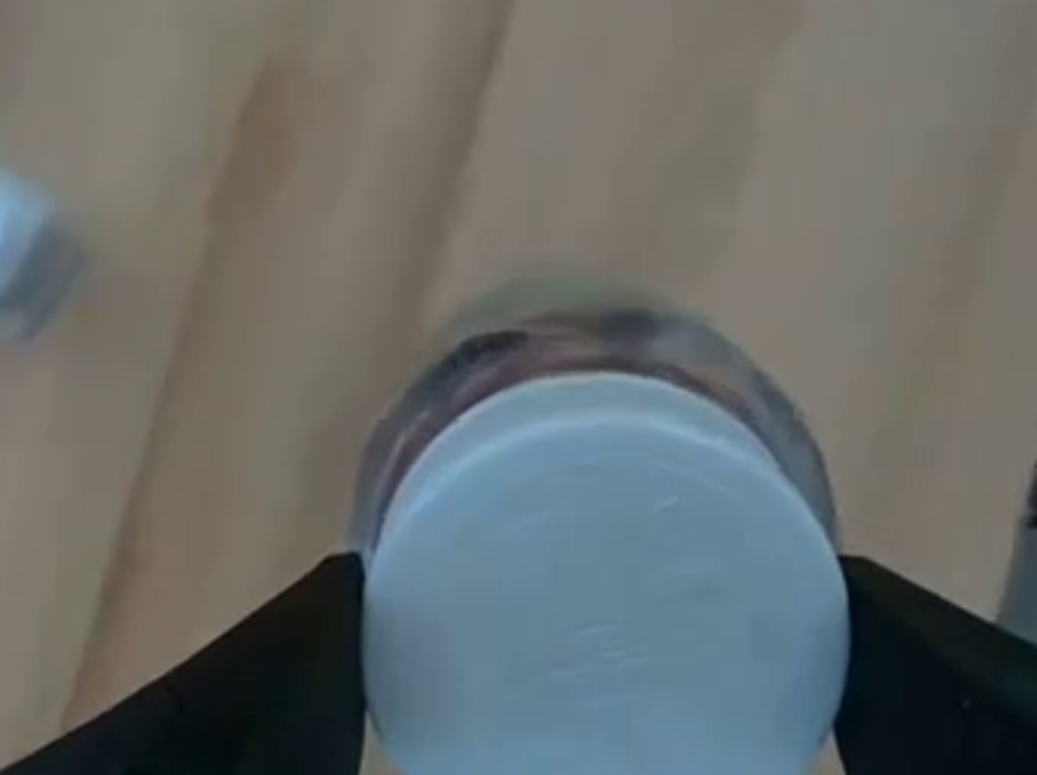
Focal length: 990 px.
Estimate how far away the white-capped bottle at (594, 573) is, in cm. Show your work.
True size ≈ 4.4 cm
Endpoints: (370, 592), (834, 554)
Size in the image = √((834 - 370)² + (592 - 554)²) = 466 px
Depth = focal length × true size / size in the image = 990 × 4.4 / 466 = 9.3 cm
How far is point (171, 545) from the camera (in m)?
0.403
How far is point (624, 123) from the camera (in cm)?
28.7
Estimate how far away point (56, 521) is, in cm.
39.5
